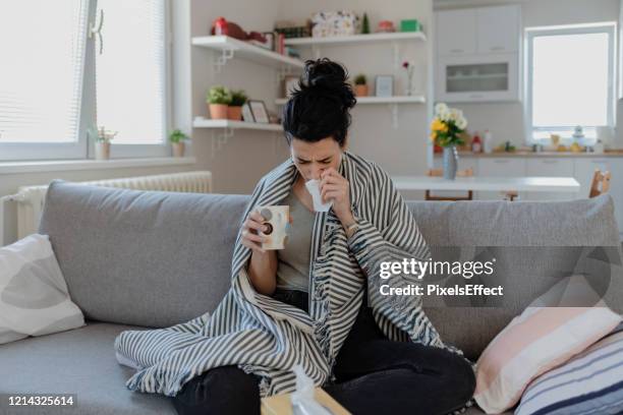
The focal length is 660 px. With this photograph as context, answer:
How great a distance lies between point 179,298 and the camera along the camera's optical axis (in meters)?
2.00

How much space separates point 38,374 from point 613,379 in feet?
4.37

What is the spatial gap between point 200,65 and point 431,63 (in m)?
1.92

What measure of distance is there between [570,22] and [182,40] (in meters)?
4.48

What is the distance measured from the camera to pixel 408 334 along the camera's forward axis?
165 cm

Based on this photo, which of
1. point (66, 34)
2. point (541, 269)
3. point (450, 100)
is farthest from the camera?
point (450, 100)

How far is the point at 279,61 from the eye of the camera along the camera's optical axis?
509 centimetres

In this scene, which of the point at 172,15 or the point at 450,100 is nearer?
the point at 172,15

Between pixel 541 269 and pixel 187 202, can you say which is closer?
pixel 541 269

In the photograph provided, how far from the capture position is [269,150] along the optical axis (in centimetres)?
537

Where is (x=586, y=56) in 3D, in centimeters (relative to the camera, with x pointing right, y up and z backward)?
(290, 159, -699)

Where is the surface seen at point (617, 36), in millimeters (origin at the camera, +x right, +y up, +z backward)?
(3099, 1738, -6734)

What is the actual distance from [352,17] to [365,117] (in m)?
0.80

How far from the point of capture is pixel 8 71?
286 centimetres

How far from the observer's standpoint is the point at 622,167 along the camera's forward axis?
20.9 ft

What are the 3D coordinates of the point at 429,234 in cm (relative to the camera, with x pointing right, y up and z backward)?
(32, -7, -183)

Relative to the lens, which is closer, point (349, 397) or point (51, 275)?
point (349, 397)

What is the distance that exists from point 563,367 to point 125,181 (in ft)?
7.66

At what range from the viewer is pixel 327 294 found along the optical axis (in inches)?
63.8

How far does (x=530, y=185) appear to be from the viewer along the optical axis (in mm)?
3736

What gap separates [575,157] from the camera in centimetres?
650

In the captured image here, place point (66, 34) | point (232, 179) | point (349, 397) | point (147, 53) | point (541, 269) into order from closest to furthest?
1. point (349, 397)
2. point (541, 269)
3. point (66, 34)
4. point (147, 53)
5. point (232, 179)

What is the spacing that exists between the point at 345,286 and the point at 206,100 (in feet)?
9.63
